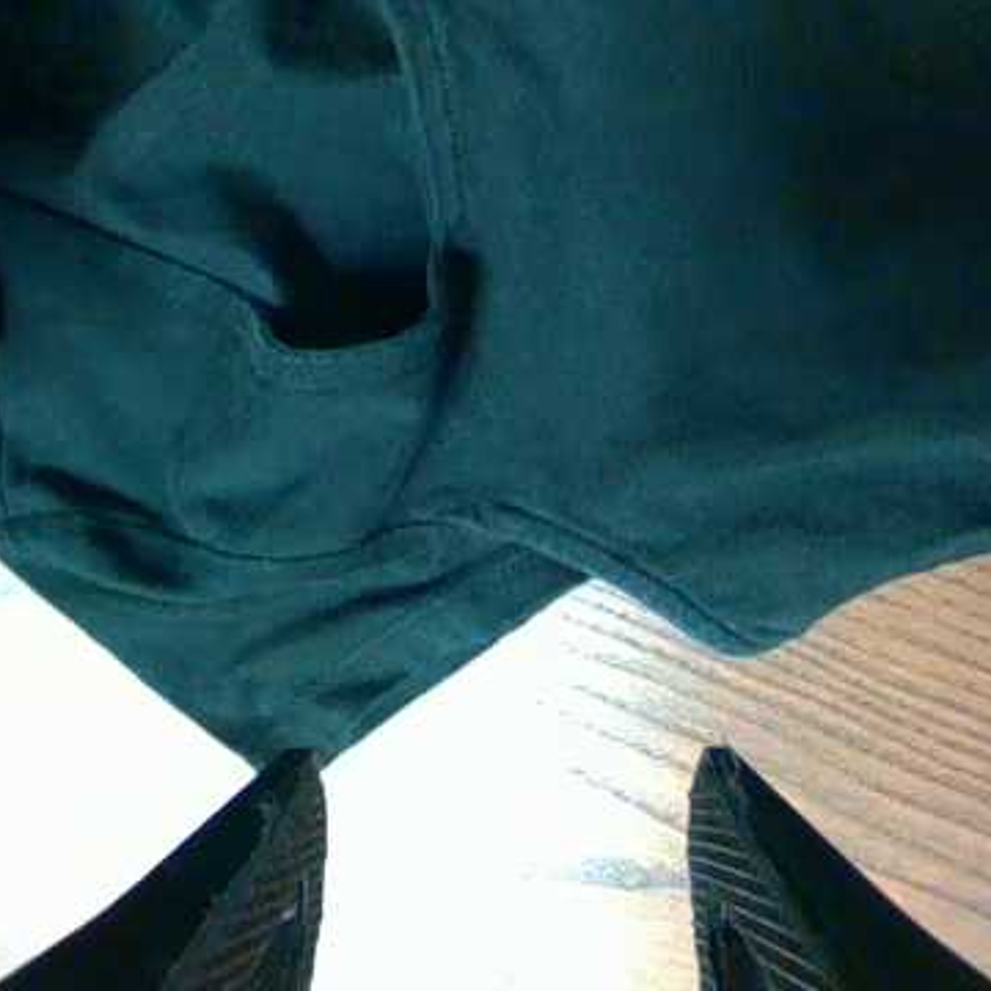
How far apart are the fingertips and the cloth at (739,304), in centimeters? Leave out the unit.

11.6

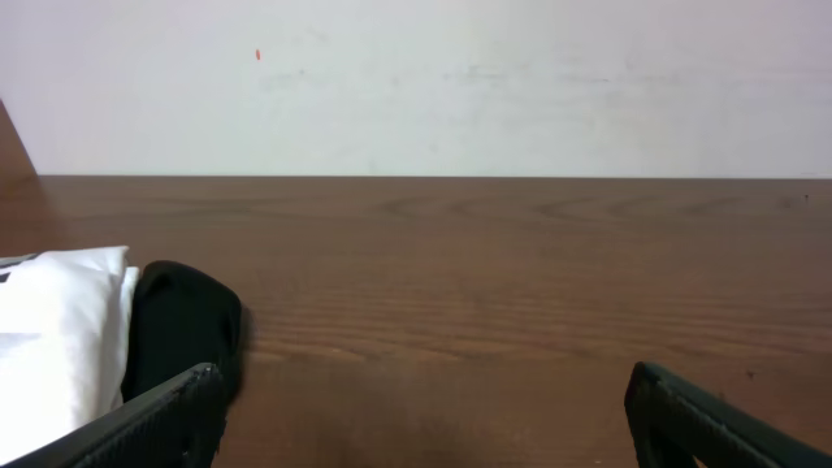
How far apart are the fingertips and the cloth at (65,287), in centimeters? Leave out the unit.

27.0

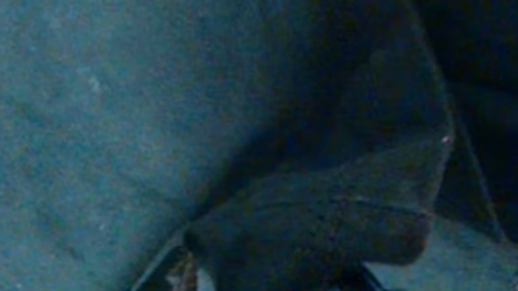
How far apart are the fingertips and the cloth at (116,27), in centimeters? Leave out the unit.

7.1

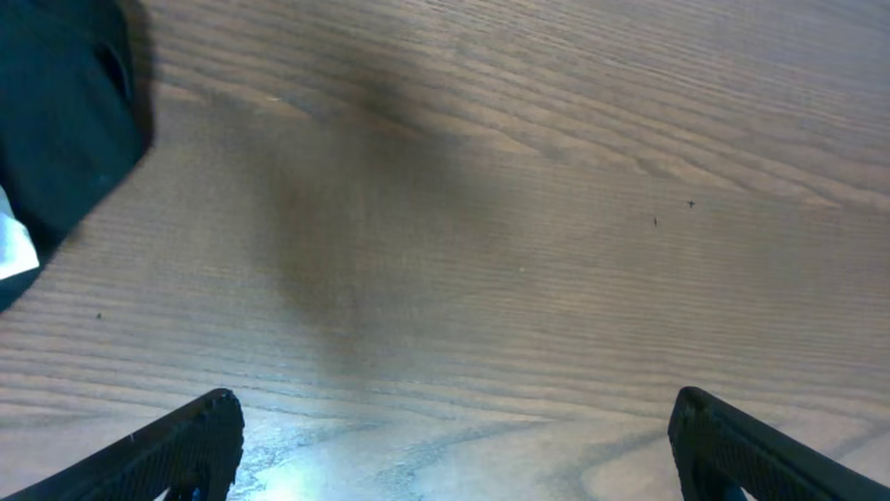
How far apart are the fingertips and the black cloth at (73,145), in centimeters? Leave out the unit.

24.3

